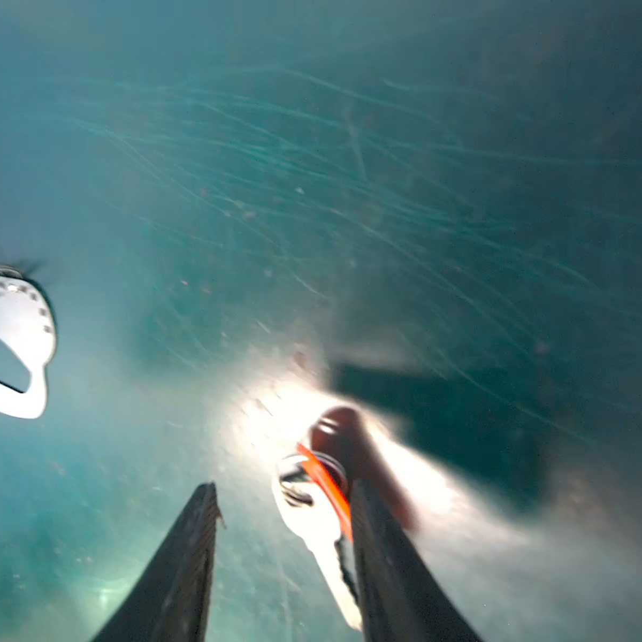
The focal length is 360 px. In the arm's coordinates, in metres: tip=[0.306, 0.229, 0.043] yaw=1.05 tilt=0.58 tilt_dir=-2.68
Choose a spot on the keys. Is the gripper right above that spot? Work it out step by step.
Keys: pixel (310, 517)
Going straight down, the gripper lands at: (321, 437)
Error right in the picture ≈ -0.002 m
Error up in the picture ≈ -0.027 m
Picture right, in the arm's axes = (cos(yaw), sin(yaw)) = (cos(1.05), sin(1.05)) = (0.498, 0.867)
Picture up, in the arm's axes = (-sin(yaw), cos(yaw)) = (-0.867, 0.498)
Move = error right × picture right + error up × picture up = -0.002 × (0.498, 0.867) + (-0.027) × (-0.867, 0.498) = (0.022, -0.015) m
Goal = tip + move = (0.306, 0.229) + (0.022, -0.015) = (0.328, 0.214) m
Length of the move = √(0.022² + (-0.015)²) = 0.027 m
Lined up (within 0.02 m)? 0.027 ≥ 0.02, so no
